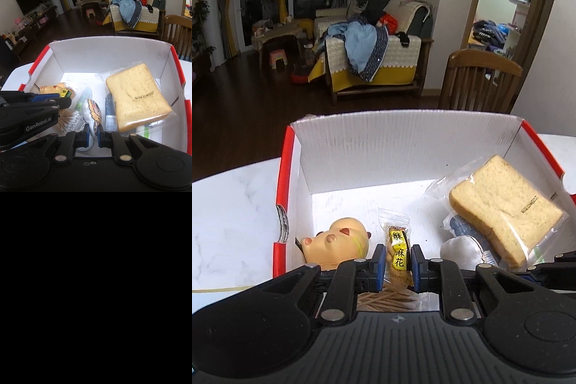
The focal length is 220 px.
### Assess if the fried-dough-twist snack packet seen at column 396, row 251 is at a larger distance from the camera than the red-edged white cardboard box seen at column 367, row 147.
No.

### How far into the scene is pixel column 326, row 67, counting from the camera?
56.0 inches.

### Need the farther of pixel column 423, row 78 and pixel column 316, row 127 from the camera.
Pixel column 423, row 78.

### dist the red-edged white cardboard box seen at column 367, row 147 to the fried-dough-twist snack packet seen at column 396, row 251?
5.0 inches.

